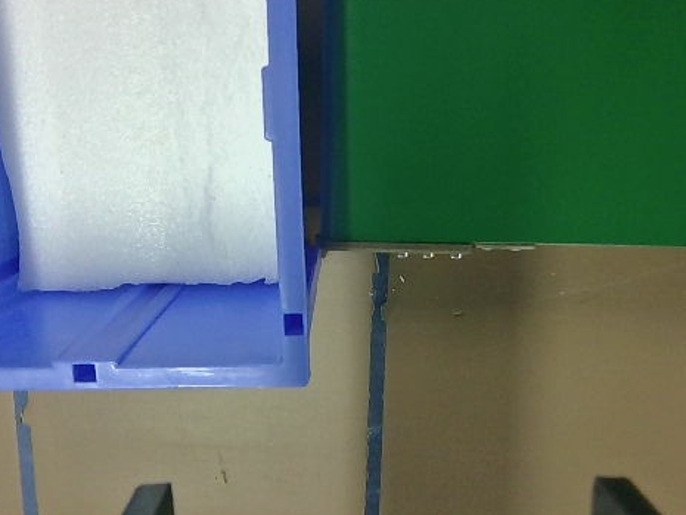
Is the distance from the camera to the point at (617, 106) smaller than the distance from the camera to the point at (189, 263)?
Yes.

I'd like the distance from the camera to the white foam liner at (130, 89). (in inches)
~14.9 inches.

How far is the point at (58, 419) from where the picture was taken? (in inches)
~18.3 inches.

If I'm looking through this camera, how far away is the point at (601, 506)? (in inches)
~5.6 inches.

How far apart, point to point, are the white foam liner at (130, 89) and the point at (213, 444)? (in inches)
~9.5 inches.

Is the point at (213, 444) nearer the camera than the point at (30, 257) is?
No.

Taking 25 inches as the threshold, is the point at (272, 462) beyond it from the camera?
No.

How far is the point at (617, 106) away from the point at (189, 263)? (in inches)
~9.7 inches.

